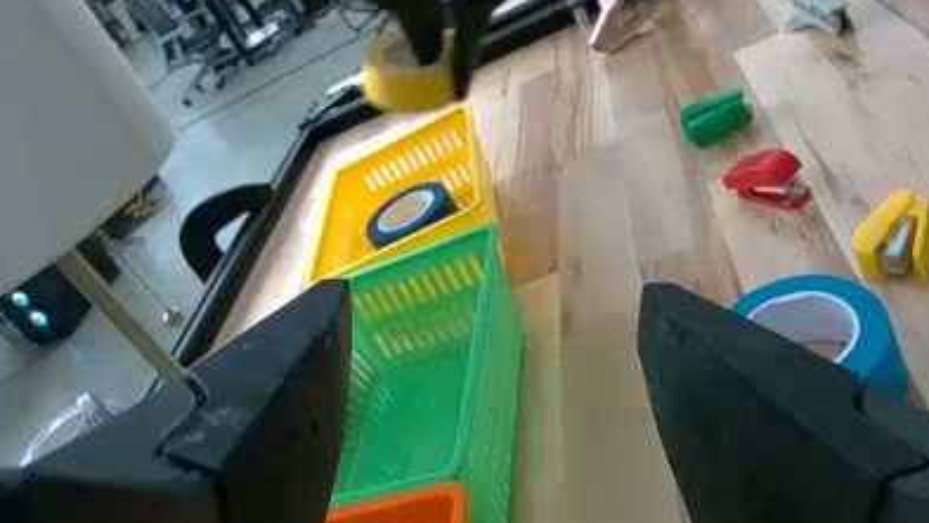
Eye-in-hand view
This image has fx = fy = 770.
(1) Along the gripper's pointing direction, would the red stapler at (762,181) lie beyond a 330 mm advance?
Solution: no
(2) What's the forward offset of the blue tape roll at (804,306) from the fingertips along the tool axis? (in mm) Roughly is fine.
Solution: around 161 mm
(3) Are my finger tips less than 200 mm off from the yellow basket at (438,155)?
Solution: no
(4) Relative to the gripper, how far over to the left or right is the blue tape roll at (804,306)? (in mm) Roughly is fine.
Solution: 127 mm right
(5) Looking down from my wrist, is the yellow stapler at (894,237) off to my left?
Solution: no
(6) How far must the end effector move forward until its tips are level with the yellow stapler at (894,237)? (in mm) Roughly is fine.
Solution: around 183 mm
(7) do i go right to grab the red stapler at (762,181)?
Solution: yes
